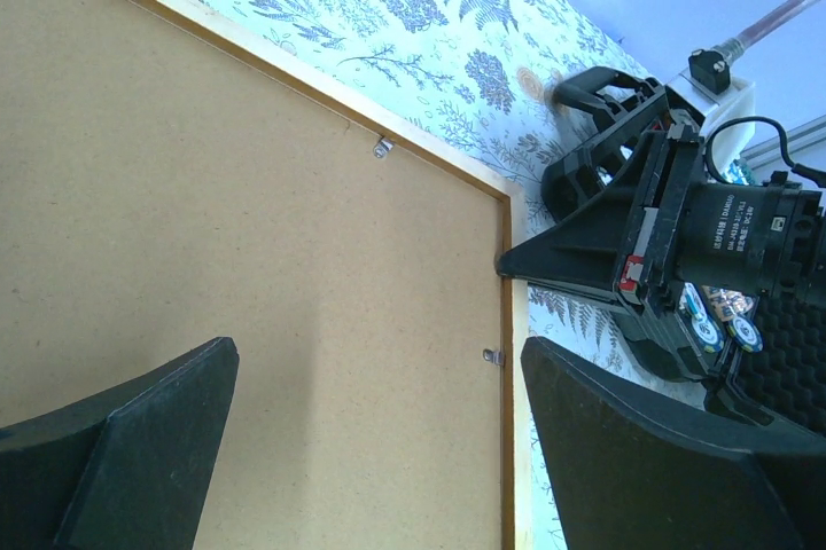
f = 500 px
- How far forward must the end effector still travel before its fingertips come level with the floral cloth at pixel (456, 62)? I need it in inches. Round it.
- 12 inches
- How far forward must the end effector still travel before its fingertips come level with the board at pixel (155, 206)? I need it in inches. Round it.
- 3 inches
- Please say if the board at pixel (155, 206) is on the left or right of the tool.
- left
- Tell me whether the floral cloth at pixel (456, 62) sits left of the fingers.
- no
